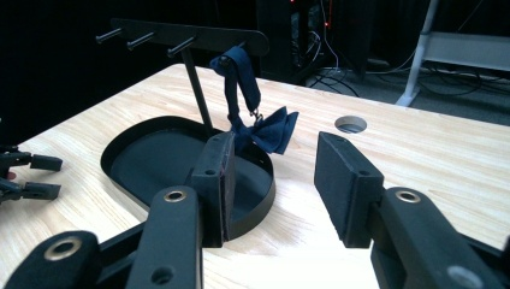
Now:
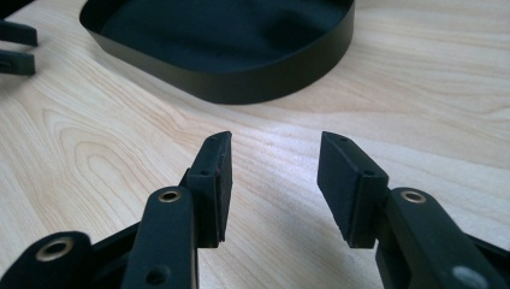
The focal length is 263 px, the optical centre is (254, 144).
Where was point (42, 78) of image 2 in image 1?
[63, 202]
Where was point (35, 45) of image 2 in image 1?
[58, 170]
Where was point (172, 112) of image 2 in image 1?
hidden
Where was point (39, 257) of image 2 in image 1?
on the gripper
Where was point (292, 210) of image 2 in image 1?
out of view
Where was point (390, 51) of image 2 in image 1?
[293, 214]
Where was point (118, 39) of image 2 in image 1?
[124, 176]
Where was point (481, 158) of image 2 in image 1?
out of view
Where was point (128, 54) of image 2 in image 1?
[134, 198]
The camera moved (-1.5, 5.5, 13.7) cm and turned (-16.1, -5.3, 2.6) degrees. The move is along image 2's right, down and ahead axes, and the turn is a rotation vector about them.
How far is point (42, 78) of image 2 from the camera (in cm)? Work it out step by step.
Same point in image 1: (63, 202)
Lens distortion: small
Corrected for the turn = (63, 202) rotated by (16.1, 5.3, -2.6) degrees = (103, 133)
Shift in x = 103 - 42 = 61 px
Pixels from centre = 103 - 254 = -151 px
Depth = (focal length · move right - pixels from centre · move ahead) / shift = (263 · (-1.5) - (-151) · 13.7) / 61 = (-394.5 - (-2068.7)) / 61 = 1674.2 / 61 = 27.4 cm
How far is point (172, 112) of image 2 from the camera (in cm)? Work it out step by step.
Same point in image 1: hidden, so can't triangulate
Depth ≈ 19.3 cm
